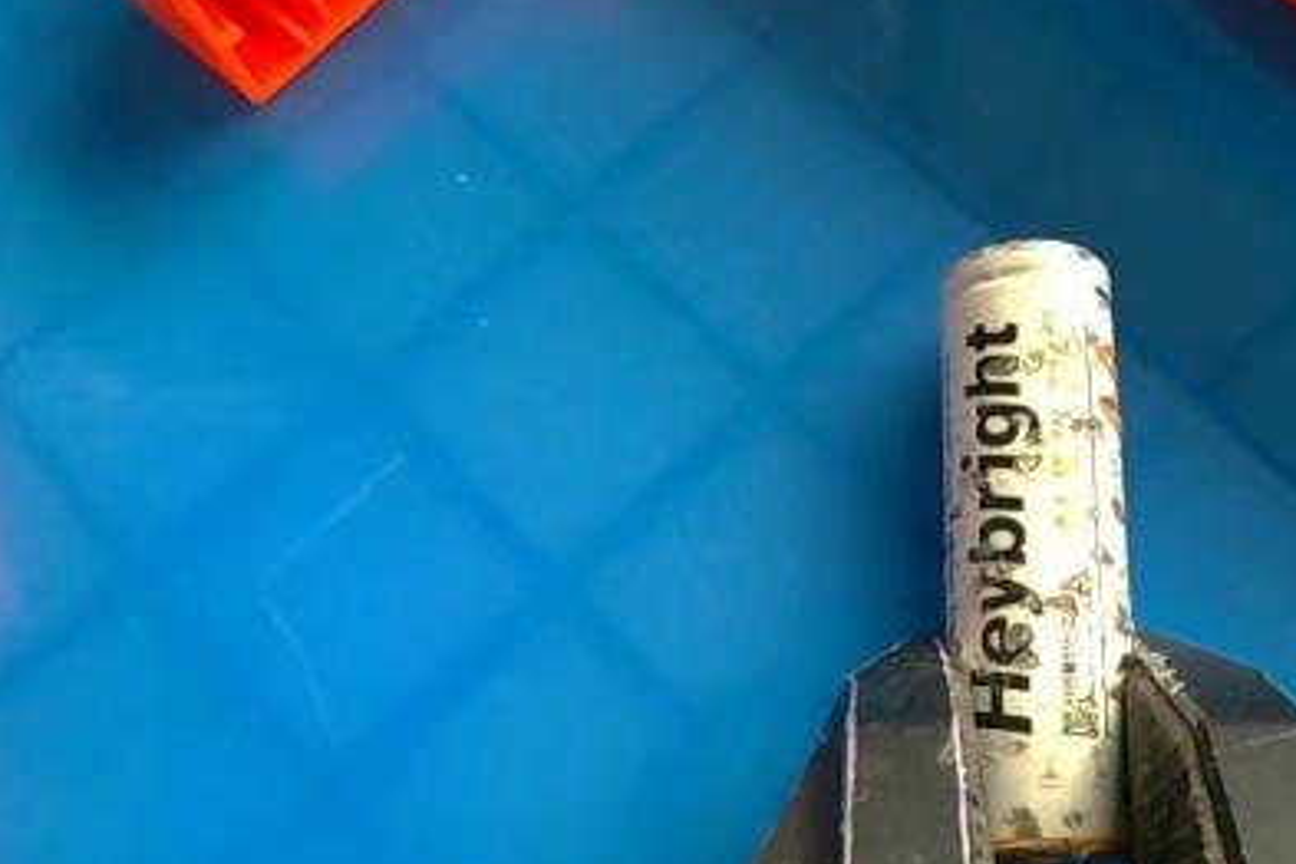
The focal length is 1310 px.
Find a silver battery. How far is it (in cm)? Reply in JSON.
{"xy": [1037, 532], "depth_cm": 9.7}
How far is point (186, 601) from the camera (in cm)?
12.3
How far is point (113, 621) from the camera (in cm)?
12.3
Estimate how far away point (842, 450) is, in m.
0.124
